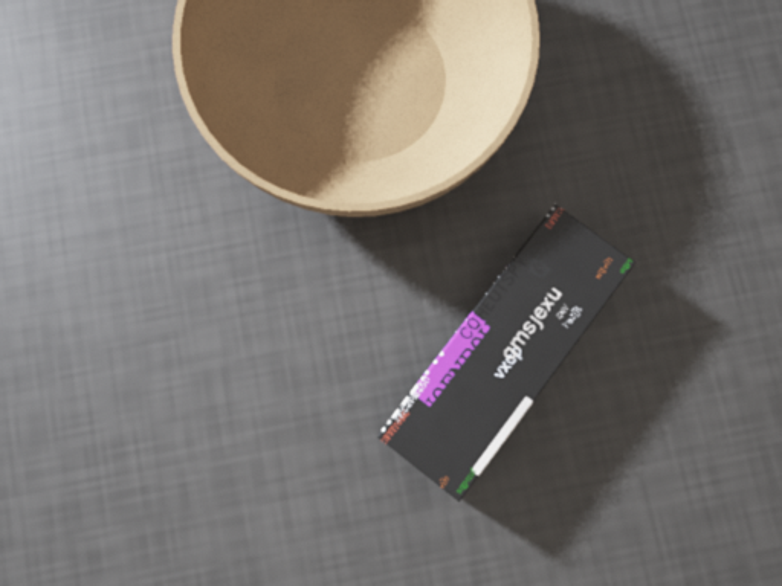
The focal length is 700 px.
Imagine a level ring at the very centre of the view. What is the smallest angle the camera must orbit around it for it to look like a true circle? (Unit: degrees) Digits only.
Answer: 9
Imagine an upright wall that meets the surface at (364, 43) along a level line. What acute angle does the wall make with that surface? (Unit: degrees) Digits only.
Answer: 90
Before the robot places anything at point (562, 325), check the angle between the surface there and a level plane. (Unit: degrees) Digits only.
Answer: 0
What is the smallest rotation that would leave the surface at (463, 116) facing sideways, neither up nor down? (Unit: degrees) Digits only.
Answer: 58
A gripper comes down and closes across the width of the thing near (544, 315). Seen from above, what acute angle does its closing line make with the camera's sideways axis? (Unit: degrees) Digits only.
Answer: 38
